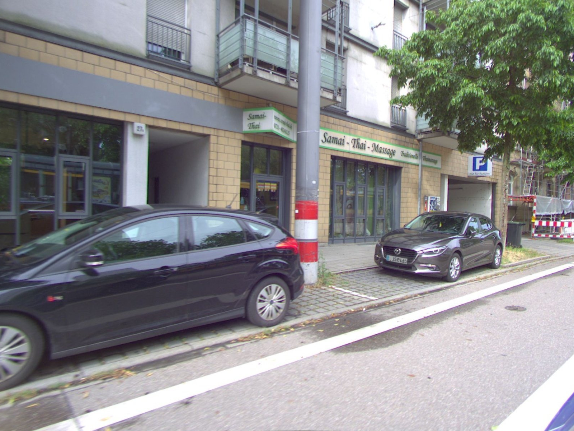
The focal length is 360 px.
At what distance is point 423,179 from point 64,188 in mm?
13033

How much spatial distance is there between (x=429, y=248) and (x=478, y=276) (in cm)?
179

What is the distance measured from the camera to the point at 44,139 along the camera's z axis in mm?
12802

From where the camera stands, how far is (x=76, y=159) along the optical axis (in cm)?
771

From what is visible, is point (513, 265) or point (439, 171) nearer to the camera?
point (513, 265)

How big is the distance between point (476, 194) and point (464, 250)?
15.6 metres

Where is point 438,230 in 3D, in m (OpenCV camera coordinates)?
(3.53, 0.34, 8.10)

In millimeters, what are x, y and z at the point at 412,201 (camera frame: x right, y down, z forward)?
(5280, -569, 14726)

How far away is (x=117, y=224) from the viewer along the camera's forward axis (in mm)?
3551

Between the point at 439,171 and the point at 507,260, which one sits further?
the point at 439,171

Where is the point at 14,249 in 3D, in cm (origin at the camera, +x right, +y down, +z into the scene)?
(-280, 34, 380)

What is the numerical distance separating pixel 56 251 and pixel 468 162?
18.5 metres

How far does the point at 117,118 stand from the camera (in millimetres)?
7806

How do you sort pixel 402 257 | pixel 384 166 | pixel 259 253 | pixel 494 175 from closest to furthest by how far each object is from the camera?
pixel 259 253
pixel 402 257
pixel 384 166
pixel 494 175

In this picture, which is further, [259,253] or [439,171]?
[439,171]

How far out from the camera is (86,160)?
25.6ft

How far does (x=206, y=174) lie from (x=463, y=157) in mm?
13685

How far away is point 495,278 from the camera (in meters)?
8.01

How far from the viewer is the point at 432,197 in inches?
597

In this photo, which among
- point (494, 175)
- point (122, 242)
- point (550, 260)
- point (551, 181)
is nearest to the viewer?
point (122, 242)

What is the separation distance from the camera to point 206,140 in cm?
940

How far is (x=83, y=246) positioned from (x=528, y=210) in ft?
88.0

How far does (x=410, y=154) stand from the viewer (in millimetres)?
14517
